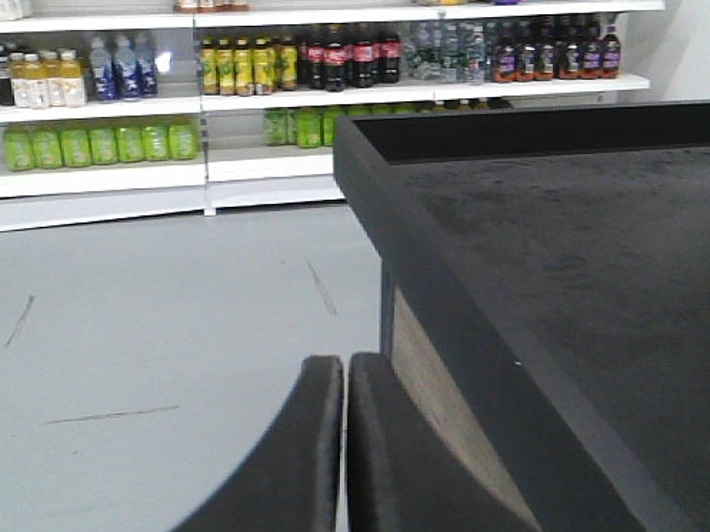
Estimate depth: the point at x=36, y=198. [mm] ~2516 mm
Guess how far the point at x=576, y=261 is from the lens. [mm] ~785 mm
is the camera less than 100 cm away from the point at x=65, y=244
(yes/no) no
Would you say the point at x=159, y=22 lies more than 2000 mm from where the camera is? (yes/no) yes
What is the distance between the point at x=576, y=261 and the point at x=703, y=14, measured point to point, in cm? ~241.1 cm
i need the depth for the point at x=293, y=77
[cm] ~269.6 cm
